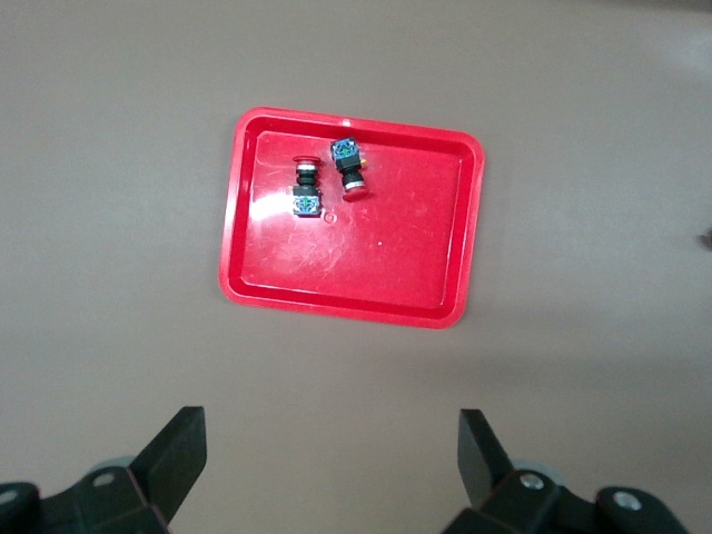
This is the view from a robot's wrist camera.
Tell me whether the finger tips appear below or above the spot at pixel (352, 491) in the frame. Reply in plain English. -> In the frame, the finger tips are above the spot at pixel (352, 491).
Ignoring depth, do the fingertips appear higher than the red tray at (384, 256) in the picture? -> No.
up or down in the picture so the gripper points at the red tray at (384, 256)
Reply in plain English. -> The gripper should go up.
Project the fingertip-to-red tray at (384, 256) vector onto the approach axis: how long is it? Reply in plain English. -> 44 centimeters or so.
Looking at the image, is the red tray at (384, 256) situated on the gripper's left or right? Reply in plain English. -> Confirmed: right.
